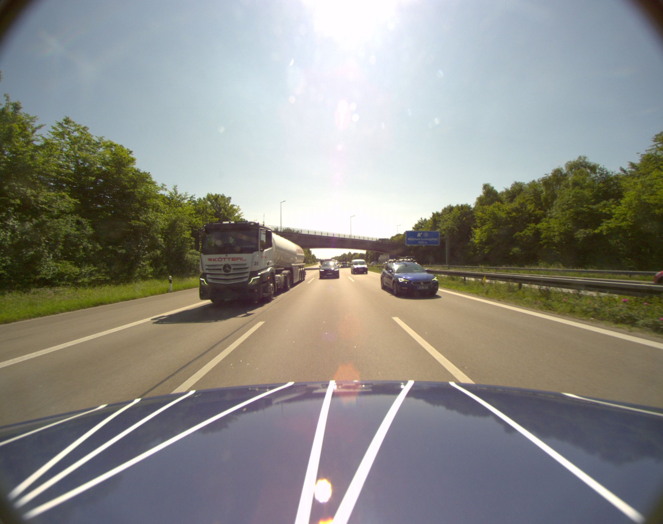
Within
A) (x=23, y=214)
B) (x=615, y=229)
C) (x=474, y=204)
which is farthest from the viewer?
(x=474, y=204)

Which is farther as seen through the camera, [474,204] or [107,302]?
[474,204]

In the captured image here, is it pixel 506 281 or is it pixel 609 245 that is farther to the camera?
pixel 609 245

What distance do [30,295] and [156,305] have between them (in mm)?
5699

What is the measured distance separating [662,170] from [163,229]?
4717 cm

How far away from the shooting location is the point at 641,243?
22617 millimetres

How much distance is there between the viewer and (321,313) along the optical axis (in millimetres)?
7692

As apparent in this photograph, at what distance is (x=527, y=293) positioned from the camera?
9.45 m

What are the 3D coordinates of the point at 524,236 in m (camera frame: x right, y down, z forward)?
(29.22, -4.34, 35.46)

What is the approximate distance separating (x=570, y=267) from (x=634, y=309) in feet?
102

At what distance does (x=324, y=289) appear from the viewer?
1414 centimetres

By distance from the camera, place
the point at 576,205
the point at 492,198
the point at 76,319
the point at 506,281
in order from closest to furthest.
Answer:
the point at 76,319 < the point at 506,281 < the point at 576,205 < the point at 492,198

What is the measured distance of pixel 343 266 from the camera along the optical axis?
6399 cm

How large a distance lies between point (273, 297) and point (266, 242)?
2.35 metres

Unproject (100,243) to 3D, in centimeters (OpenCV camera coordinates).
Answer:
(-1446, -129, 1448)

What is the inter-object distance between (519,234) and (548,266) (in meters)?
7.15

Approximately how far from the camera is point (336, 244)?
64.1m

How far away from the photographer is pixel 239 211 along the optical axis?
38263mm

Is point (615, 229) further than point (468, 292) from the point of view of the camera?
Yes

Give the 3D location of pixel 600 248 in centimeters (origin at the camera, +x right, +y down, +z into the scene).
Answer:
(2926, -172, 2546)

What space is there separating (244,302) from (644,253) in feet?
117

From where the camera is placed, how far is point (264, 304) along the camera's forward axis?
943cm

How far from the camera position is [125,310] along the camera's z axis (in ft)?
31.0
